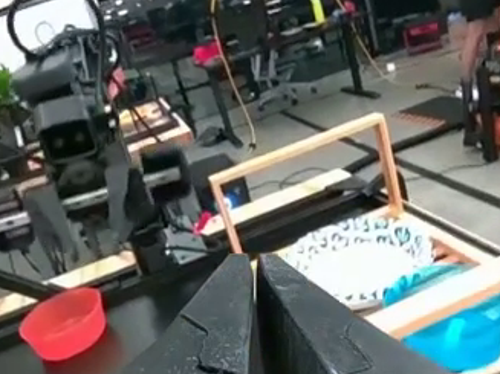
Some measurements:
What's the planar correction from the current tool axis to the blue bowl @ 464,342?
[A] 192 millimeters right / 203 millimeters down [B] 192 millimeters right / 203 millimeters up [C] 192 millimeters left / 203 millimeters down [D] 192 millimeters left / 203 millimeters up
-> A
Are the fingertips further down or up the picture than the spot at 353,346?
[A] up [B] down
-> A
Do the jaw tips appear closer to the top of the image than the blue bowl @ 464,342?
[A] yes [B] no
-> A
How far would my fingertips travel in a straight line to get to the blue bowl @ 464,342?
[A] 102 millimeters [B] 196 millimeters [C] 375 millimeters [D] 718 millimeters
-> C
